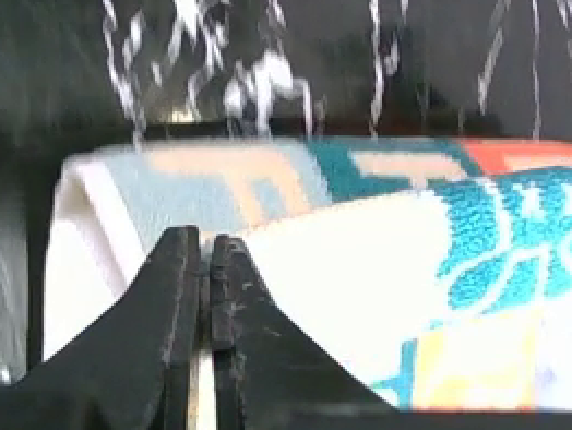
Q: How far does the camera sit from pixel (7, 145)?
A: ~202 mm
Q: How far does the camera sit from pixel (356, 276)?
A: ~175 mm
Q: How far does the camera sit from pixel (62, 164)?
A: ~211 mm
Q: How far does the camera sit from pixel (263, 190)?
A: ~202 mm
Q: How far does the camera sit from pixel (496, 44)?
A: ~300 mm
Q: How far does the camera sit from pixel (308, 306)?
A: ~169 mm
